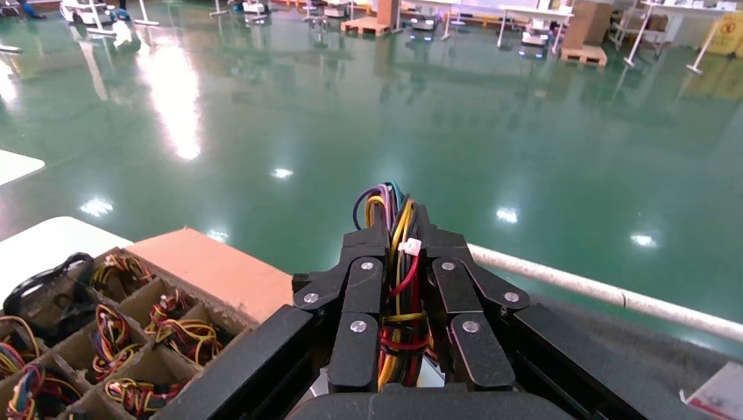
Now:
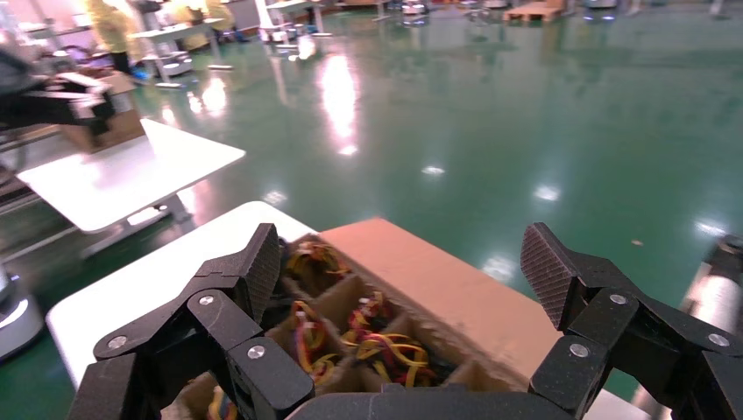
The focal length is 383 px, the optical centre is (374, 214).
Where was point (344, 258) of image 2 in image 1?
[149, 265]
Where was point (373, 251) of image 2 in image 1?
[178, 257]
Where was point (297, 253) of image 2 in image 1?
[102, 265]
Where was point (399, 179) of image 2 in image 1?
[239, 183]
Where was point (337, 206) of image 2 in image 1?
[173, 213]
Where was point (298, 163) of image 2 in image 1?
[124, 167]
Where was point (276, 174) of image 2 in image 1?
[96, 182]
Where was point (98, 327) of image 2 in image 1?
out of view
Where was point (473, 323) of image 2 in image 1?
[252, 303]
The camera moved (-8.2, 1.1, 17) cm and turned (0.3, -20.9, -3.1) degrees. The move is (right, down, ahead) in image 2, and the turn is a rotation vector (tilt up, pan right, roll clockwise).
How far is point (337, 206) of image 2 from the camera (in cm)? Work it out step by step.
In image 1: (173, 213)
Lens distortion: small
Corrected for the turn = (173, 213) rotated by (-0.3, 20.9, 3.1) degrees = (329, 209)
Shift in x = 329 − 337 = -8 px, too small to triangulate
Depth by eye ≈ 226.4 cm
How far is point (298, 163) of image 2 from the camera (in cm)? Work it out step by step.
In image 1: (124, 167)
Lens distortion: small
Corrected for the turn = (124, 167) rotated by (-0.3, 20.9, 3.1) degrees = (293, 168)
Shift in x = 293 − 298 = -5 px, too small to triangulate
Depth by eye ≈ 274.1 cm
